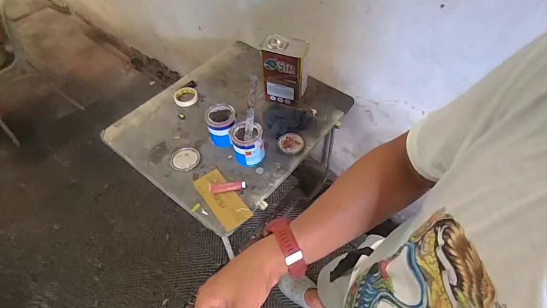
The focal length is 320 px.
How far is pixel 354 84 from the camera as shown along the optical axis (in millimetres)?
1301

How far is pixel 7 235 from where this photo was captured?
5.407 ft

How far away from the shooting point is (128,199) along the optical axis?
1.786 metres

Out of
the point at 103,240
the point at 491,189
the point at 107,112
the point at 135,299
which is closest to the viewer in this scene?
the point at 491,189

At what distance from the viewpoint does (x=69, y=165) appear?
2.059 m

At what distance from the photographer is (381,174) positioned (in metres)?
0.421

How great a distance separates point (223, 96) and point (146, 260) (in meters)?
0.877

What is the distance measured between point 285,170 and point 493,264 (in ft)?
2.922

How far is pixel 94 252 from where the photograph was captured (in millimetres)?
1626

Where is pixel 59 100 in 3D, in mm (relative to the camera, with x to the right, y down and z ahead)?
(-1400, -354, 2164)

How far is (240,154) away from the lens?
1101 millimetres

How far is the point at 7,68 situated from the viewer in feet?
6.495

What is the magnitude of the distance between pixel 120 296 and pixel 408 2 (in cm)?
163.5

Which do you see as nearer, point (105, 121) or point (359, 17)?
point (359, 17)

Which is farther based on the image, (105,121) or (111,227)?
(105,121)

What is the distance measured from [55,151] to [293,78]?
165.7cm

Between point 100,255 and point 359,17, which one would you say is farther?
point 100,255

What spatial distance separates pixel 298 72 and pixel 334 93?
256 mm

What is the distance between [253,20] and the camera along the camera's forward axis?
4.726 feet

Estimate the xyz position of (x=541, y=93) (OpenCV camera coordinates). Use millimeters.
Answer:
(194, -44, 219)

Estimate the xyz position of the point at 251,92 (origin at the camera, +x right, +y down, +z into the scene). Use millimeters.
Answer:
(-71, -209, 1077)

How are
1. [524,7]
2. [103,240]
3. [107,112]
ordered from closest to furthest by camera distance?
1. [524,7]
2. [103,240]
3. [107,112]

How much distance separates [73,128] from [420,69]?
2.018 m
